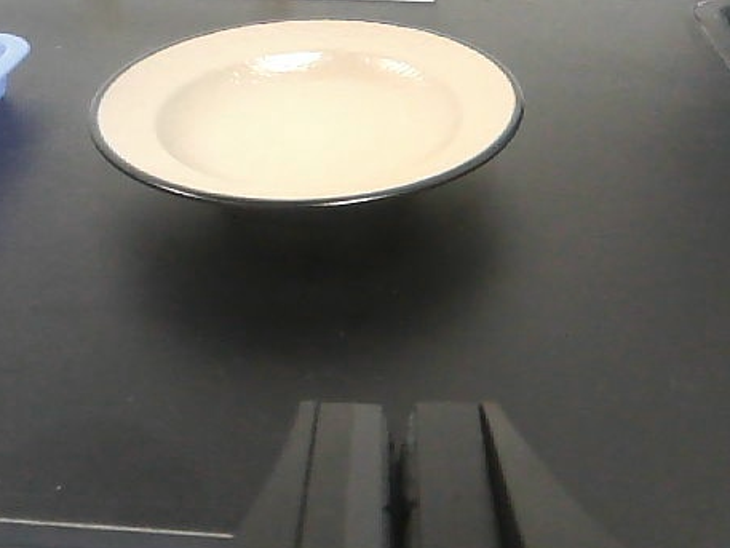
In this photo, does point (487, 219) lie less than 11 inches from the point the shot was taken from? Write 1 for yes and 0 for no.
0
Give the range difference of point (187, 269) relative to point (55, 460). [inches]
3
What's the z-distance of point (128, 323) from the camera? [inches]
14
What depth would a depth sensor at the camera report for point (289, 246)? [inches]
16
At what distance from the camera does point (267, 154) appear? [inches]
17
